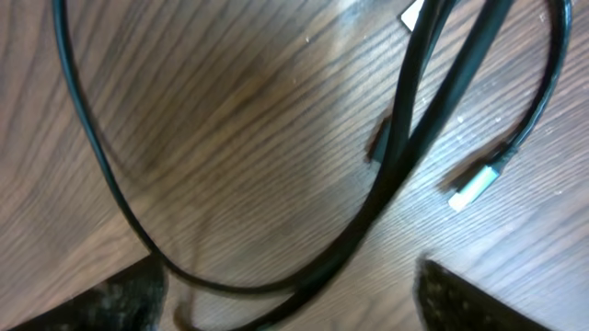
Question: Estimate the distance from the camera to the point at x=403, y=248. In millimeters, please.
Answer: 188 mm

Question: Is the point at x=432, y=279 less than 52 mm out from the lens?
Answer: No

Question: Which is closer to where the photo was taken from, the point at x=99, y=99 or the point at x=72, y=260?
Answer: The point at x=99, y=99

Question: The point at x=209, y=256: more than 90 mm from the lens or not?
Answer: Yes

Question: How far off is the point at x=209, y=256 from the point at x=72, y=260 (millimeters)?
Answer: 90 mm

